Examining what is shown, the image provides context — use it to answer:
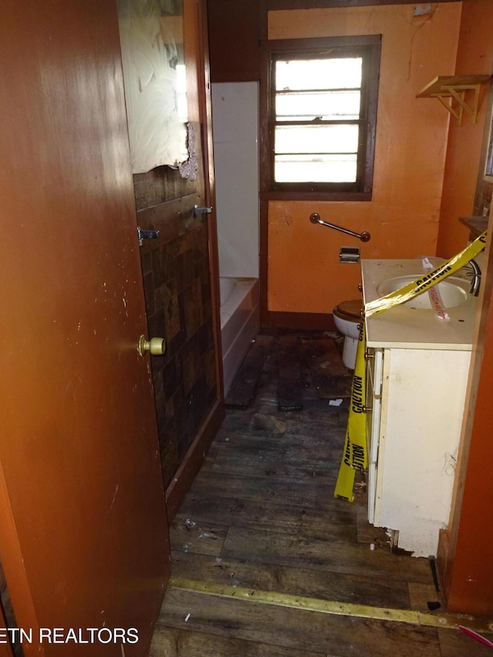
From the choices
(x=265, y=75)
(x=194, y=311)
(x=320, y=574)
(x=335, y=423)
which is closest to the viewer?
(x=320, y=574)

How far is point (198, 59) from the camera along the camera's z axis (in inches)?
81.8

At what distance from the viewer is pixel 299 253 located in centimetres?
375

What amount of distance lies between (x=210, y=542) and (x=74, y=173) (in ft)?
4.90

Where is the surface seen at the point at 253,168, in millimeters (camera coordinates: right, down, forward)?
(55, -1210, 3606)

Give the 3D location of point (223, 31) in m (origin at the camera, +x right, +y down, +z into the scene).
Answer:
(-0.16, -2.09, 3.36)

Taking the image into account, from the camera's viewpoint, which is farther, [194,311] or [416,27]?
[416,27]

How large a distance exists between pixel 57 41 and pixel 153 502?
1207mm

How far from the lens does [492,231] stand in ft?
4.03

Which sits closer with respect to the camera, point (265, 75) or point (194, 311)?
point (194, 311)

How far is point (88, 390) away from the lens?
1007mm

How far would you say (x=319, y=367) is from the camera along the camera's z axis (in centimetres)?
331

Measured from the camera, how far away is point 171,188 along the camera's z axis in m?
1.87

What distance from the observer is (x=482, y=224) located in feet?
6.94

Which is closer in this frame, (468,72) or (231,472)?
(231,472)

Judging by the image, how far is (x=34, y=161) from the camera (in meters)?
0.78

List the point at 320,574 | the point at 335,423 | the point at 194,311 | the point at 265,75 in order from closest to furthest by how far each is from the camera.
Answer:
the point at 320,574 < the point at 194,311 < the point at 335,423 < the point at 265,75

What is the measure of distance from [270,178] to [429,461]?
2583mm

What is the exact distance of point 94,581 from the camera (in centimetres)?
106

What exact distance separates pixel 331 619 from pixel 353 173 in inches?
114

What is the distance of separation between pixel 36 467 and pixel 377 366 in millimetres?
1125

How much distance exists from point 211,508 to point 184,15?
202cm

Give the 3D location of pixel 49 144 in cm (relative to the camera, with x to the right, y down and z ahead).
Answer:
(-34, -32, 82)
